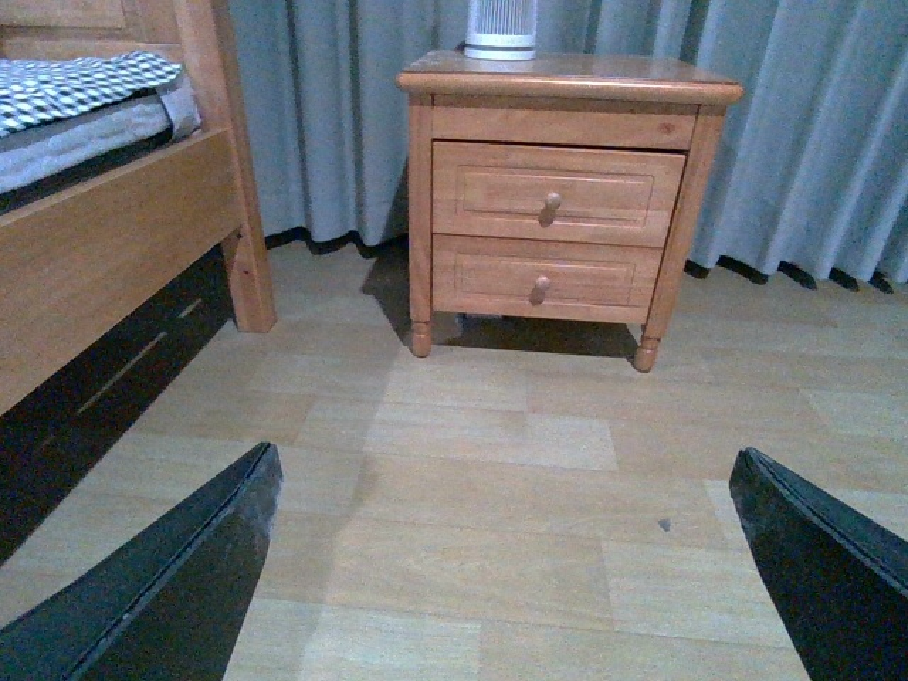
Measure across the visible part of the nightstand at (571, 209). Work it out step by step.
True size ~ 42.4 cm
Endpoints: (409, 198), (695, 218)
Size in pixels = sqrt((695 - 409)**2 + (218 - 198)**2) = 287 px
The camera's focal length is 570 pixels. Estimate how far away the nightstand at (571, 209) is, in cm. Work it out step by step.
Distance from the camera = focal length * true size / size in pixels = 570 * 42.4 / 287 = 84.2 cm
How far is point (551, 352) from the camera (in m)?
1.061
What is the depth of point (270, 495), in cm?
9.5
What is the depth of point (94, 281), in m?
0.603
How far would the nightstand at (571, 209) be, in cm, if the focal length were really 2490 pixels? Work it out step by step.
Distance from the camera = focal length * true size / size in pixels = 2490 * 42.4 / 287 = 367.9 cm
